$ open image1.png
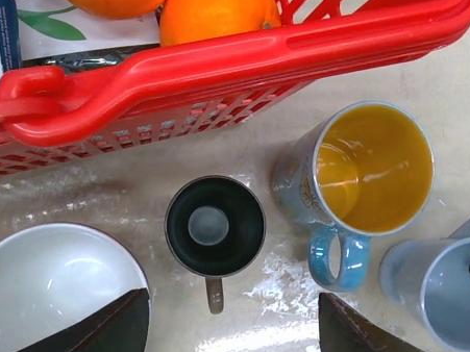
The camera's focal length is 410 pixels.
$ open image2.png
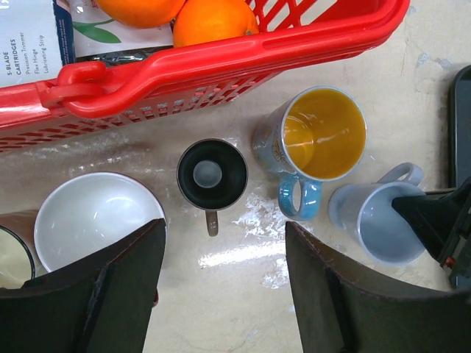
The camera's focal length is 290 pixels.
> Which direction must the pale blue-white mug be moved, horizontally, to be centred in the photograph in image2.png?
Left.
